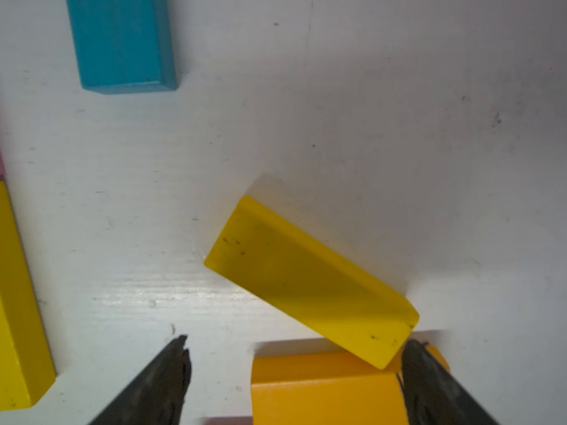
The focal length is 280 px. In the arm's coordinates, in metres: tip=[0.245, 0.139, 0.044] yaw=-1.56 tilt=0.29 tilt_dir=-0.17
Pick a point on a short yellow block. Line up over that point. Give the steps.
Short yellow block: pixel (312, 283)
Where the gripper would land: (284, 318)
Gap right in the image ~ 0.012 m
Gap up in the image ~ 0.015 m
Image right, in the arm's axes = (cos(yaw), sin(yaw)) = (cos(-1.56), sin(-1.56)) = (0.011, -1.000)
Image up, in the arm's axes = (-sin(yaw), cos(yaw)) = (1.000, 0.011)
Move = gap right * image right + gap up * image up = 0.012 * (0.011, -1.000) + 0.015 * (1.000, 0.011) = (0.015, -0.012) m
Target = tip + move = (0.245, 0.139) + (0.015, -0.012) = (0.260, 0.127) m
Length of the move = sqrt(0.015**2 + (-0.012)**2) = 0.019 m
Lined up before the move (within 0.02 m)? 0.019 < 0.02, so yes
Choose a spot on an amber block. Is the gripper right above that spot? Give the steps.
Amber block: pixel (323, 394)
Where the gripper would land: (284, 318)
Gap right in the image ~ 0.018 m
Gap up in the image ~ -0.035 m
Image right, in the arm's axes = (cos(yaw), sin(yaw)) = (cos(-1.56), sin(-1.56)) = (0.011, -1.000)
Image up, in the arm's axes = (-sin(yaw), cos(yaw)) = (1.000, 0.011)
Move = gap right * image right + gap up * image up = 0.018 * (0.011, -1.000) + (-0.035) * (1.000, 0.011) = (-0.035, -0.018) m
Target = tip + move = (0.245, 0.139) + (-0.035, -0.018) = (0.210, 0.121) m
Length of the move = sqrt((-0.035)**2 + (-0.018)**2) = 0.039 m
Lined up (within 0.02 m)? 0.039 >= 0.02, so no
